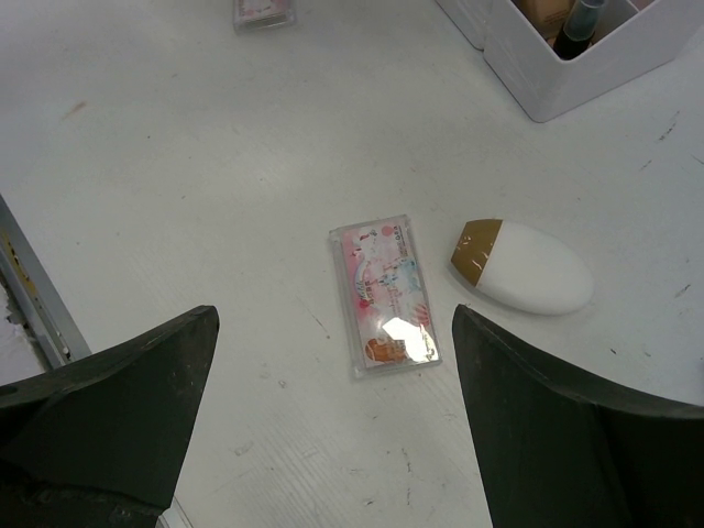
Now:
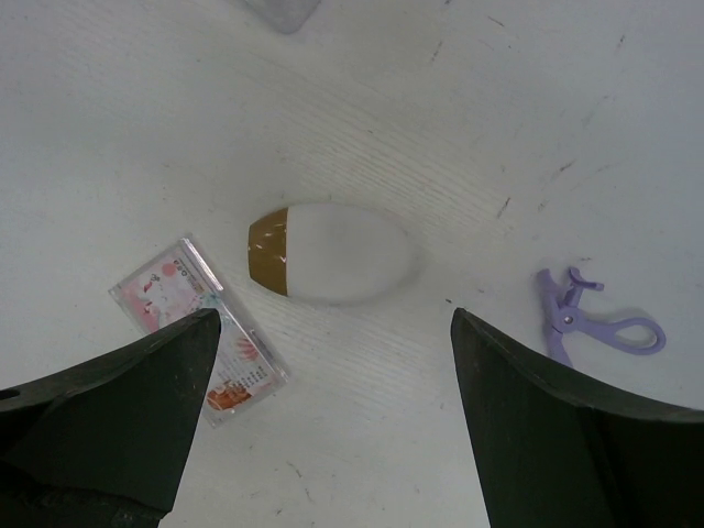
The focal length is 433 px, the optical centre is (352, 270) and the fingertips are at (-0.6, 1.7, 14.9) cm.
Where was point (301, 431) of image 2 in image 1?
[429, 422]
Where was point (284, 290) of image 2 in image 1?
[475, 280]
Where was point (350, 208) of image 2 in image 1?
[551, 239]
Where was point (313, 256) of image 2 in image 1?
[512, 260]
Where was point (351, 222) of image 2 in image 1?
[551, 248]
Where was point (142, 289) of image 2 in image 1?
[358, 237]
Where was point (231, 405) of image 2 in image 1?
[384, 359]
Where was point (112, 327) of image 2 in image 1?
[311, 262]
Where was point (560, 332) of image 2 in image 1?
out of view
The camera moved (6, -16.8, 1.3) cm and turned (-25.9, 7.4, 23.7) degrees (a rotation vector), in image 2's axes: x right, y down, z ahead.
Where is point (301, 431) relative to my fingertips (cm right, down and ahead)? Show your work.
In image 1: (429, 422)
Lens distortion: small
With the camera's turn undone = (429, 422) rotated by (25.9, -7.4, -23.7) degrees = (383, 195)
Disparity in y = 195 - 431 = -236 px
Pixels from centre = 195 - 270 = -75 px
Depth = (focal length · move down - pixels from centre · move ahead) / disparity = (433 · (-16.8) - (-75) · 1.3) / (-236) = (-7274.4 - (-97.5)) / (-236) = -7176.9 / (-236) = 30.4 cm
Right of the camera = (x - centre x) · depth / focal length = (301 - 352) · 30.4 / 433 = -3.6 cm
Down from the camera = (y - centre y) · depth / focal length = (431 - 270) · 30.4 / 433 = 11.3 cm
Offset = (right, down, depth) - fingertips = (-3.6, 11.3, 30.4) - (-0.6, 1.7, 14.9) = (-3.0, 9.6, 15.5) cm
Would closing now pinch that exact spot? no
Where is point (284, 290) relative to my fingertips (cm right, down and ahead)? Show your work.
In image 1: (475, 280)
Lens distortion: small
With the camera's turn undone = (475, 280) rotated by (25.9, -7.4, -23.7) degrees = (378, 34)
Disparity in y = 34 - 290 = -256 px
Pixels from centre = 34 - 270 = -236 px
Depth = (focal length · move down - pixels from centre · move ahead) / disparity = (433 · (-16.8) - (-236) · 1.3) / (-256) = (-7274.4 - (-306.8)) / (-256) = -6967.6 / (-256) = 27.2 cm
Right of the camera = (x - centre x) · depth / focal length = (284 - 352) · 27.2 / 433 = -4.3 cm
Down from the camera = (y - centre y) · depth / focal length = (290 - 270) · 27.2 / 433 = 1.3 cm
Offset = (right, down, depth) - fingertips = (-4.3, 1.3, 27.2) - (-0.6, 1.7, 14.9) = (-3.7, -0.4, 12.3) cm
Would closing now pinch that exact spot? no
